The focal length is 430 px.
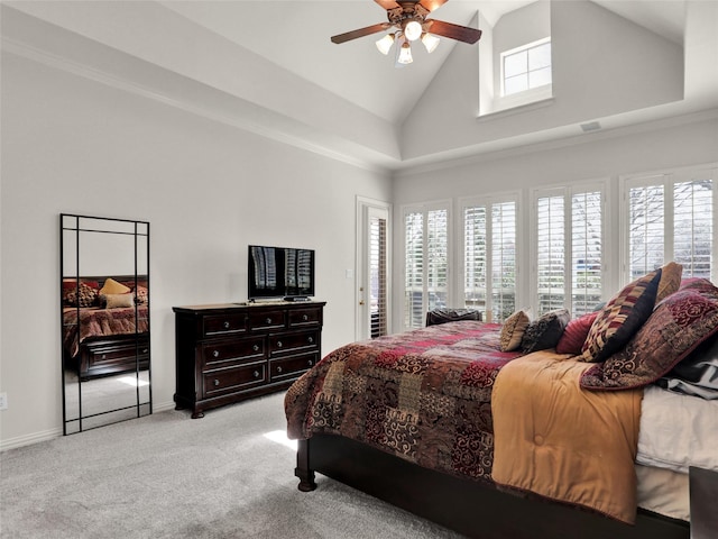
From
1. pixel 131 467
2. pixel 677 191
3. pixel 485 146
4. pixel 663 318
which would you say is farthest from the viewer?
pixel 485 146

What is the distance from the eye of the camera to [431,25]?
2799mm

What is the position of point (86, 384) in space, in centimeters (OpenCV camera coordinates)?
(-210, 89, 331)

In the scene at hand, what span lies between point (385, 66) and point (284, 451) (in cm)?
411

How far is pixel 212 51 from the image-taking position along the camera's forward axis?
362 centimetres

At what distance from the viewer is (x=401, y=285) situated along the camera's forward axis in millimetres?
6219

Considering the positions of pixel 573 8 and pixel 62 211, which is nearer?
pixel 62 211

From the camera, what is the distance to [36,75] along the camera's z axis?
309 cm

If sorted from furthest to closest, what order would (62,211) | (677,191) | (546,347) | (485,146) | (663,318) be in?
(485,146) → (677,191) → (62,211) → (546,347) → (663,318)

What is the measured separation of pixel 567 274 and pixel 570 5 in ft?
9.21

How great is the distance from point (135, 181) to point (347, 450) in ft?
9.33

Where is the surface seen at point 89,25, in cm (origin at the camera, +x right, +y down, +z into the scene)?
(-182, -165, 289)

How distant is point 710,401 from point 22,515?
2.99 meters

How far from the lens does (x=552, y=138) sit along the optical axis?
4891 mm

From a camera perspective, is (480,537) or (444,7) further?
(444,7)

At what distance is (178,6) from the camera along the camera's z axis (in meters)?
3.32

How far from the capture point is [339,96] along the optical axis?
4.86 meters

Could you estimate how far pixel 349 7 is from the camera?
13.1ft

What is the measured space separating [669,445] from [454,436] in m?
0.74

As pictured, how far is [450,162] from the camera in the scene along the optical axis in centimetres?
574

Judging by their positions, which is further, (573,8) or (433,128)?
(433,128)

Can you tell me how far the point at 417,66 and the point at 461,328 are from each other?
340 cm

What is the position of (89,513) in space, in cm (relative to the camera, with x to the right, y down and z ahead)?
(-133, 120, 212)
